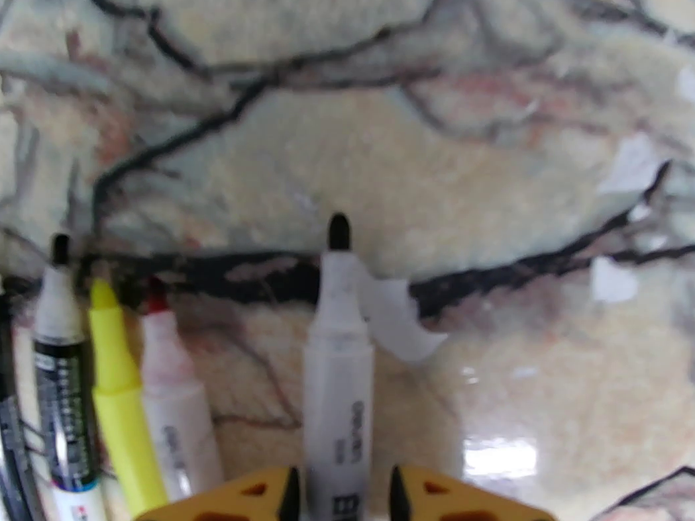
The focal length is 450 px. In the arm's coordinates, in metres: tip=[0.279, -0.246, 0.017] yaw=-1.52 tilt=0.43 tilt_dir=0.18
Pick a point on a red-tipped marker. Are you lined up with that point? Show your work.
Red-tipped marker: at (172, 388)
Spot straight below the gripper: (323, 467)
Error right in the picture: about -0.032 m
Error up in the picture: about 0.019 m
Picture right, in the arm's axes = (cos(yaw), sin(yaw)) = (cos(-1.52), sin(-1.52)) = (0.051, -0.999)
Picture up, in the arm's axes = (-sin(yaw), cos(yaw)) = (0.999, 0.051)
Move = error right * picture right + error up * picture up = -0.032 * (0.051, -0.999) + 0.019 * (0.999, 0.051) = (0.017, 0.033) m
Goal = tip + move = (0.279, -0.246) + (0.017, 0.033) = (0.296, -0.213) m
Length of the move = sqrt(0.017^2 + 0.033^2) = 0.037 m
Lined up (within 0.02 m)? 0.037 >= 0.02, so no
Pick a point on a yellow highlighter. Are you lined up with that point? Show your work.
Yellow highlighter: at (116, 362)
Spot straight below the gripper: (323, 467)
Error right in the picture: about -0.047 m
Error up in the picture: about 0.023 m
Picture right, in the arm's axes = (cos(yaw), sin(yaw)) = (cos(-1.52), sin(-1.52)) = (0.051, -0.999)
Picture up, in the arm's axes = (-sin(yaw), cos(yaw)) = (0.999, 0.051)
Move = error right * picture right + error up * picture up = -0.047 * (0.051, -0.999) + 0.023 * (0.999, 0.051) = (0.021, 0.048) m
Goal = tip + move = (0.279, -0.246) + (0.021, 0.048) = (0.300, -0.198) m
Length of the move = sqrt(0.021^2 + 0.048^2) = 0.052 m
Lined up (within 0.02 m)? 0.052 >= 0.02, so no
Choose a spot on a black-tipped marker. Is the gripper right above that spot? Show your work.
Black-tipped marker: at (339, 362)
Spot straight below the gripper: (323, 467)
Error right in the picture: about 0.004 m
Error up in the picture: about 0.028 m
Picture right, in the arm's axes = (cos(yaw), sin(yaw)) = (cos(-1.52), sin(-1.52)) = (0.051, -0.999)
Picture up, in the arm's axes = (-sin(yaw), cos(yaw)) = (0.999, 0.051)
Move = error right * picture right + error up * picture up = 0.004 * (0.051, -0.999) + 0.028 * (0.999, 0.051) = (0.028, -0.003) m
Goal = tip + move = (0.279, -0.246) + (0.028, -0.003) = (0.307, -0.249) m
Length of the move = sqrt(0.028^2 + (-0.003)^2) = 0.028 m
Lined up (within 0.02 m)? 0.028 >= 0.02, so no
